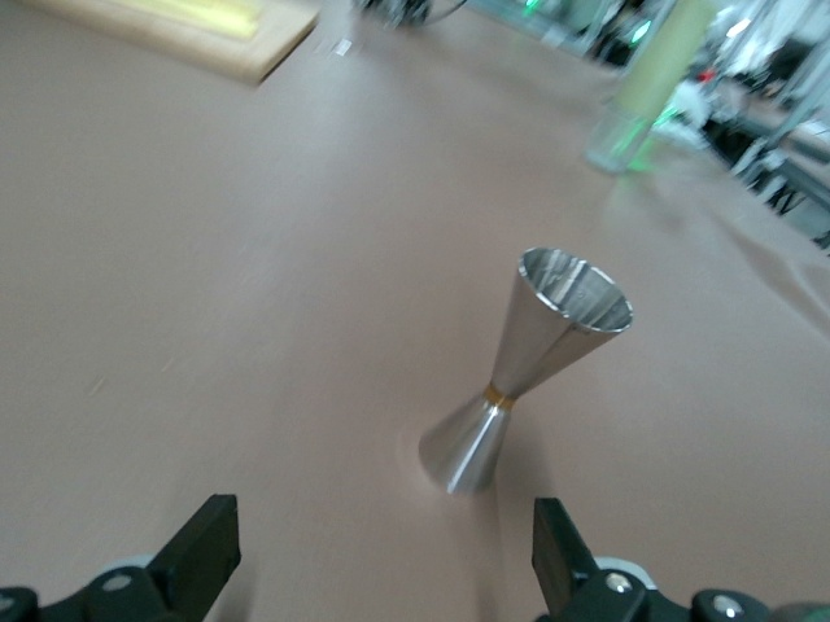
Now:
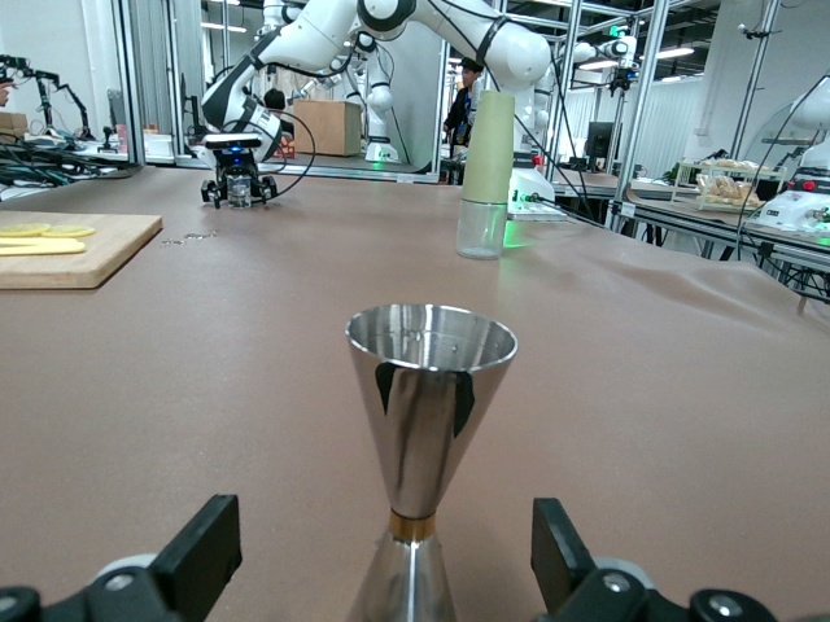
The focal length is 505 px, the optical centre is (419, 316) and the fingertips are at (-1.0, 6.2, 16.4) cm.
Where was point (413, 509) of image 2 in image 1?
[506, 389]
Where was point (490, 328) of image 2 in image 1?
[619, 299]
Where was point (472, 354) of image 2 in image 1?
[596, 312]
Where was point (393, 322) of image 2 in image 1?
[551, 262]
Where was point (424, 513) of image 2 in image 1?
[511, 395]
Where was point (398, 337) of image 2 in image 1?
[549, 274]
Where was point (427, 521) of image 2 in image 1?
[510, 401]
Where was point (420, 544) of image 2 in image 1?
[499, 413]
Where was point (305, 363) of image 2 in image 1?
[423, 225]
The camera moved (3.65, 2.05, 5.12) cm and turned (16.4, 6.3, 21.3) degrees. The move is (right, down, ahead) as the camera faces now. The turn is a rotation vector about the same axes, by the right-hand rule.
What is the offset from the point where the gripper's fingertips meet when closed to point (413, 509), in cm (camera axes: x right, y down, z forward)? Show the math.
Match in image 1: (506, 389)
Lens distortion: small
Corrected for the turn = (506, 389) rotated by (-16.4, -6.3, -21.3) degrees = (505, 511)
Disparity in x = 505 - 413 = 92 px
Pixels from centre = 505 - 419 = 86 px
Depth = (focal length × move right - pixels from centre × move ahead) / disparity = (505 × 3.65 - 86 × 5.12) / 92 = (1843.25 - 440.32) / 92 = 1402.93 / 92 = 15.2 cm
Right of the camera = (x - centre x) × depth / focal length = (413 - 419) × 15.2 / 505 = -0.2 cm
Down from the camera = (y - centre y) × depth / focal length = (509 - 316) × 15.2 / 505 = 5.8 cm
Offset = (right, down, depth) - fingertips = (-0.2, 5.8, 15.2) - (-1.0, 6.2, 16.4) = (0.8, -0.4, -1.2) cm
If I closed now, would that point be between the fingertips? yes
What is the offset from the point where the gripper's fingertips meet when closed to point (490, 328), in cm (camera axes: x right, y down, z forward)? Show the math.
Match in image 1: (619, 299)
Lens distortion: small
Corrected for the turn = (619, 299) rotated by (-16.4, -6.3, -21.3) degrees = (567, 380)
Disparity in x = 567 - 490 = 77 px
Pixels from centre = 567 - 419 = 148 px
Depth = (focal length × move right - pixels from centre × move ahead) / disparity = (505 × 3.65 - 148 × 5.12) / 77 = (1843.25 - 757.76) / 77 = 1085.49 / 77 = 14.1 cm
Right of the camera = (x - centre x) × depth / focal length = (490 - 419) × 14.1 / 505 = 2.0 cm
Down from the camera = (y - centre y) × depth / focal length = (328 - 316) × 14.1 / 505 = 0.3 cm
Offset = (right, down, depth) - fingertips = (2.0, 0.3, 14.1) - (-1.0, 6.2, 16.4) = (3.0, -5.9, -2.3) cm
If I closed now, would that point be between the fingertips? no
